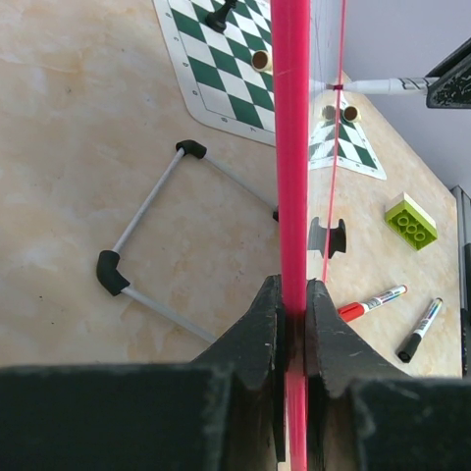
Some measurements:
Were the green block @ (410,221) moved across to the gripper's other side, would it appear left of the gripper in the image? Yes
During a left-to-right gripper sweep in the camera's view, is the green block @ (410,221) reached before or after the gripper's present spot? After
